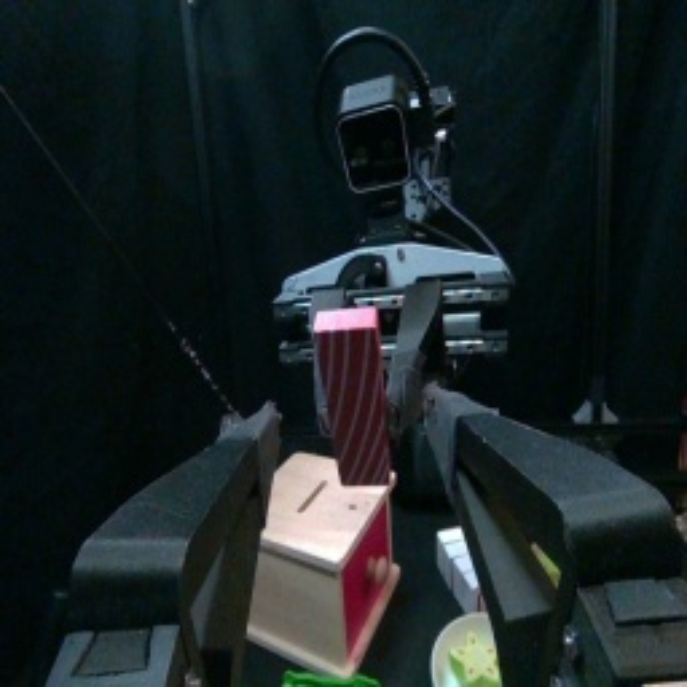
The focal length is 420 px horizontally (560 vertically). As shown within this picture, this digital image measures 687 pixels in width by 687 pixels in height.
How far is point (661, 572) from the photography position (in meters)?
0.071

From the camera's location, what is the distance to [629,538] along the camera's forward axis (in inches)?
2.81

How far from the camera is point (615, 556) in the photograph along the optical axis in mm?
71

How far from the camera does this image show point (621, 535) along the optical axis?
7.1 cm

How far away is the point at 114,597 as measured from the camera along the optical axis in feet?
0.224
